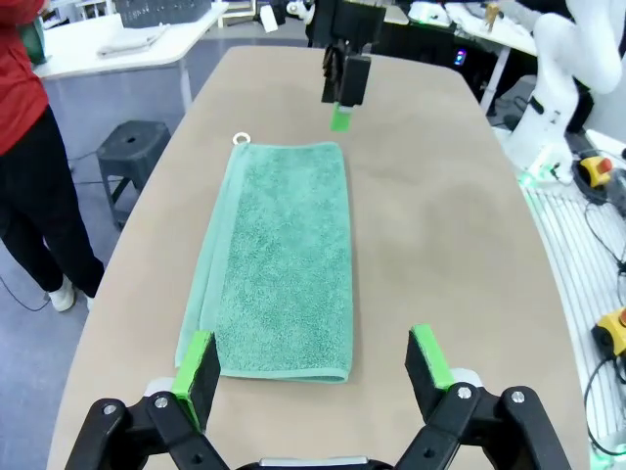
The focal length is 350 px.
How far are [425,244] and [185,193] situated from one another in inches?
13.10

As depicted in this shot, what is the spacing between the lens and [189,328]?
13.79 inches

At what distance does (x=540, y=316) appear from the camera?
0.384 metres

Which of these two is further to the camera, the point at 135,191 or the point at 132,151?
the point at 135,191

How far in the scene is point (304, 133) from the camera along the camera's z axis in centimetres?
57.1

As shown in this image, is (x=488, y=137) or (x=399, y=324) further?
(x=488, y=137)

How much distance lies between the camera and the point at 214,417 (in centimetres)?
29.8

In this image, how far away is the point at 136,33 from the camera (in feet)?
3.054

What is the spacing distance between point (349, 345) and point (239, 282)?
0.139 meters

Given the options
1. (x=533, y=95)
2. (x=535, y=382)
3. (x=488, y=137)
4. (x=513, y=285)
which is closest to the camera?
(x=535, y=382)

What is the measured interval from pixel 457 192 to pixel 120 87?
110.74 inches

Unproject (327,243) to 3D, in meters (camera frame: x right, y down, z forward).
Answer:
(0.019, 0.002, 0.431)

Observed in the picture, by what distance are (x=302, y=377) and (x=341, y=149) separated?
1.184 ft

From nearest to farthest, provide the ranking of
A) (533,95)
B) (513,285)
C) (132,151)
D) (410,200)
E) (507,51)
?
(513,285) < (410,200) < (533,95) < (132,151) < (507,51)

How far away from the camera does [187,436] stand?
7.9 centimetres

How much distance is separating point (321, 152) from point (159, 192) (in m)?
0.249

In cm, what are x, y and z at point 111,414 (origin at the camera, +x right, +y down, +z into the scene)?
(-5.9, 5.1, 8.4)

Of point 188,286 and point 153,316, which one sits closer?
point 153,316

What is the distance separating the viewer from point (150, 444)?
0.090 m

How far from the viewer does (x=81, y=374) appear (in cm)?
30.4

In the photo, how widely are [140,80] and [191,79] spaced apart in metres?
0.443

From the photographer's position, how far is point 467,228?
46.7 centimetres

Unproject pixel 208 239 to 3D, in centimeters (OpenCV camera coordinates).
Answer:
(-12.6, -0.3, 42.4)
